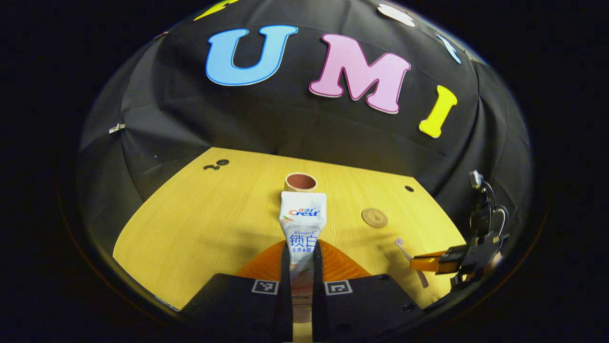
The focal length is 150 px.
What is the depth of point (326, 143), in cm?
60.3
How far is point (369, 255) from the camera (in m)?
0.293
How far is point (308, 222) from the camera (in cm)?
13.2
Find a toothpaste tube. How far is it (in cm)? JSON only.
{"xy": [303, 205], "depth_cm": 14.2}
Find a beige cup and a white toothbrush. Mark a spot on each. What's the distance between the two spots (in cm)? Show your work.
Beige cup: at (301, 182), depth ≈ 35.5 cm
White toothbrush: at (398, 241), depth ≈ 29.3 cm
Gap across the image ≈ 29.5 cm
Depth gap = 35.5 − 29.3 = 6.2 cm
Straight-line distance = √(gap across the image² + depth gap²) = √(29.5² + 6.2²) = 30.1 cm
